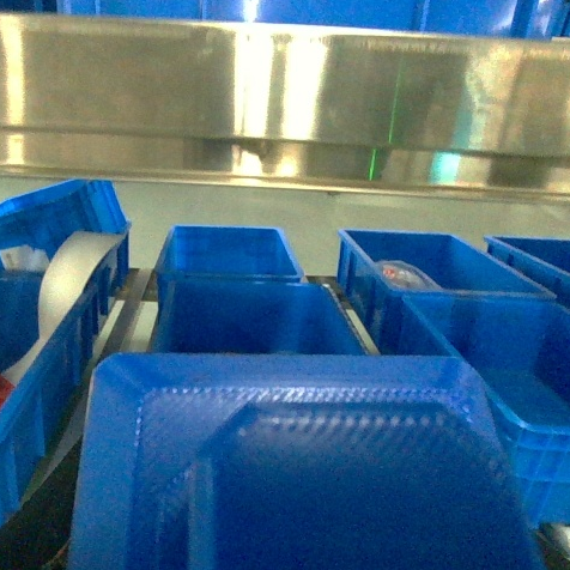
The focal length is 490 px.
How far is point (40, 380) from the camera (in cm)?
64.6
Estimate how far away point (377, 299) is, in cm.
105.4
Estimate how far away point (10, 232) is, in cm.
97.0
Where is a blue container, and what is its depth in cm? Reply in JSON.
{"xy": [461, 270], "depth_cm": 131.5}
